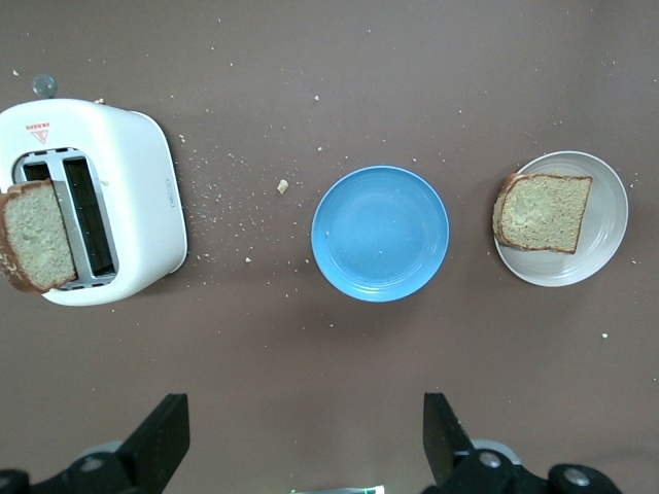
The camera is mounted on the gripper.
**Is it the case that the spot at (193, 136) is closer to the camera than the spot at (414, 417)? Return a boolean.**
true

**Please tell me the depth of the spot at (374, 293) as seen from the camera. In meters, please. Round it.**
0.60

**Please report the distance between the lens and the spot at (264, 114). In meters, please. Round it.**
0.56

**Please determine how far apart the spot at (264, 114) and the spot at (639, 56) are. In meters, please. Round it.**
0.53

